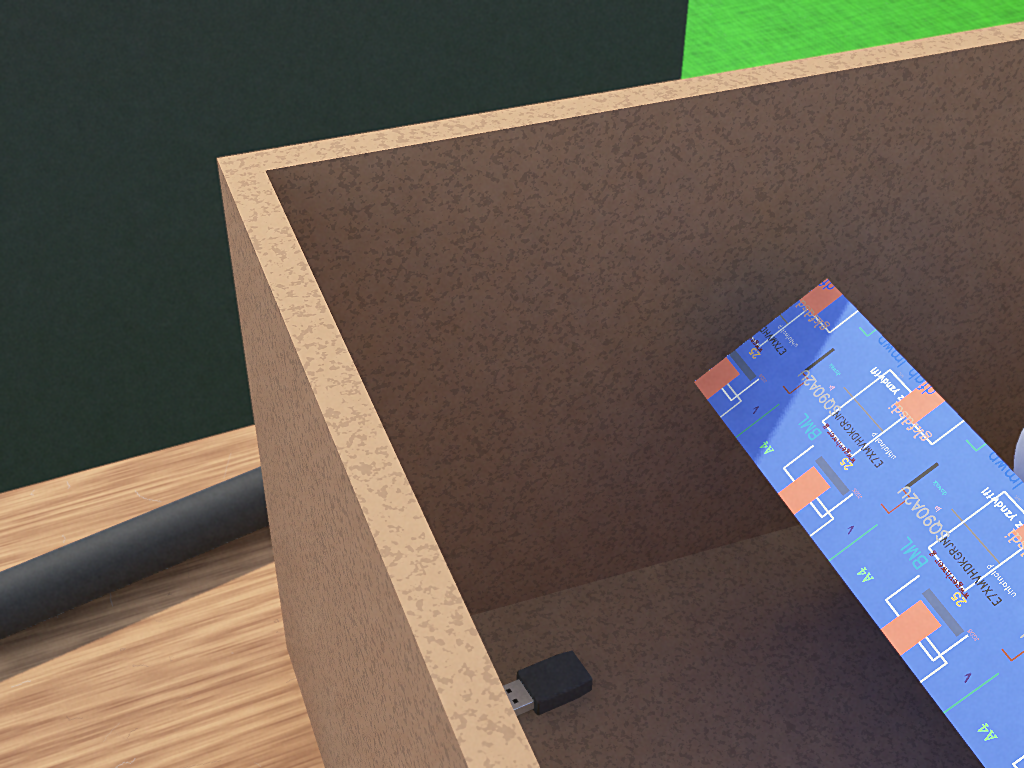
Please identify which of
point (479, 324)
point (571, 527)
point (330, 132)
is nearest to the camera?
point (479, 324)

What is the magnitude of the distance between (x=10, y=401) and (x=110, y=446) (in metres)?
0.090

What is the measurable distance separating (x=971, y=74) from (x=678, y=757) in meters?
0.263

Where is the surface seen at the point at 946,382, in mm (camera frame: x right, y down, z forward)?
(181, -1, 572)

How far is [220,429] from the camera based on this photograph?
3.626 ft

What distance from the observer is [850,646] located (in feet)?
1.781

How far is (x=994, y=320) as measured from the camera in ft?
1.834

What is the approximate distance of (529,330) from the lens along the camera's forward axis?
473mm

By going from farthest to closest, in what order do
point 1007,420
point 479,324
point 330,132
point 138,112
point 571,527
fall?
point 330,132 → point 138,112 → point 1007,420 → point 571,527 → point 479,324

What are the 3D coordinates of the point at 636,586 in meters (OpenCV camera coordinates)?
(0.051, 0.083, 0.566)

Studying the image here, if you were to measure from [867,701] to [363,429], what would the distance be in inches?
11.49

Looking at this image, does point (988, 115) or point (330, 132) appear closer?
point (988, 115)

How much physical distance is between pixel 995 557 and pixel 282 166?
22.9 centimetres

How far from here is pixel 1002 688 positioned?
13.91 inches

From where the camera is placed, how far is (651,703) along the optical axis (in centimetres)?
52.0

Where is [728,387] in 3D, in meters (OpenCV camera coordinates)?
(0.072, 0.001, 0.454)

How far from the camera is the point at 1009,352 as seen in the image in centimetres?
57.5

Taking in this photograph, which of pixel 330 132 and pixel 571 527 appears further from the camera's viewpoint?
pixel 330 132

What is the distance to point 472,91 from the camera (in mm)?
1018

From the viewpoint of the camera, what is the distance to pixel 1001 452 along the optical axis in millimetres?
617

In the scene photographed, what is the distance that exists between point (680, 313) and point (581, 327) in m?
0.039

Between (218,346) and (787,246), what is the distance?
0.651m
